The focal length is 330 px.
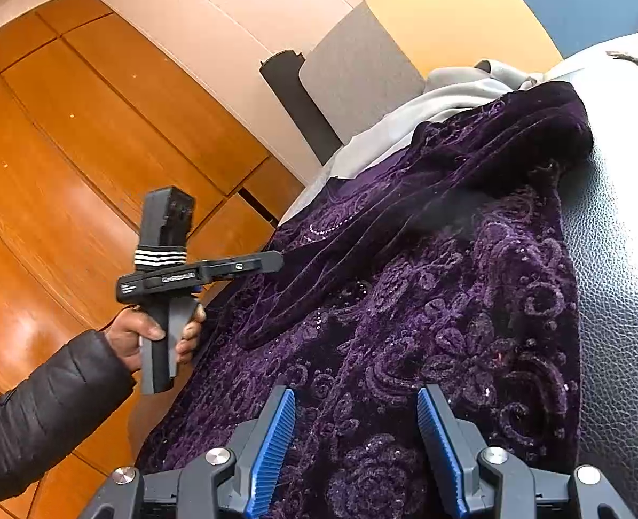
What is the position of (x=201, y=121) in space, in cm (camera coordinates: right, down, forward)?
(-55.0, -64.7, 138.0)

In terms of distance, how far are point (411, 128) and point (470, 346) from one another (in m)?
0.70

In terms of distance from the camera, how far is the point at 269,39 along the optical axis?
1.15 meters

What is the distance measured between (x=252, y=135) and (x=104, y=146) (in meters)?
0.73

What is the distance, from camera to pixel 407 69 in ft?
2.75

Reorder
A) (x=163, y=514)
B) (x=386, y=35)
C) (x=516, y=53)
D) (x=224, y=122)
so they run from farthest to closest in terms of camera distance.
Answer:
(x=224, y=122) > (x=386, y=35) > (x=516, y=53) > (x=163, y=514)

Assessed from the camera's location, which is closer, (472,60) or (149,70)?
(472,60)

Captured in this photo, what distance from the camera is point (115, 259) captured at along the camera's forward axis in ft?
3.24

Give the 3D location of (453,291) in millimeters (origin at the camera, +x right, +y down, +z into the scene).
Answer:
(64, 15, 150)

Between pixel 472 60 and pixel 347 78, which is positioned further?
pixel 347 78

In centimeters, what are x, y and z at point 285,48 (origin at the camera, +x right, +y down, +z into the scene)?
(-15.9, -86.8, 116.0)

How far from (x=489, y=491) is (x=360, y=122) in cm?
111.1

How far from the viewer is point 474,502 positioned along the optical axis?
5.4 cm

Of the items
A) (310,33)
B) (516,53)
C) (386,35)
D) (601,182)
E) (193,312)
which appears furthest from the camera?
(310,33)

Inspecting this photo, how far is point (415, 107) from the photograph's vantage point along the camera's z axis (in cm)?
73.1

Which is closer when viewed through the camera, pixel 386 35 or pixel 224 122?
pixel 386 35

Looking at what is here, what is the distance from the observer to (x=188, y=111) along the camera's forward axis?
134.7 cm

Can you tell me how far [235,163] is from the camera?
4.722 feet

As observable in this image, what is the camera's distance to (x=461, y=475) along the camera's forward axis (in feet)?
0.20

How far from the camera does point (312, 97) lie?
110.8 centimetres

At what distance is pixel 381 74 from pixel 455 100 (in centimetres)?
34.3

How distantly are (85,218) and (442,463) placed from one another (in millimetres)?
1235

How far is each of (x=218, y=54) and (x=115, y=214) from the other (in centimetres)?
84.7
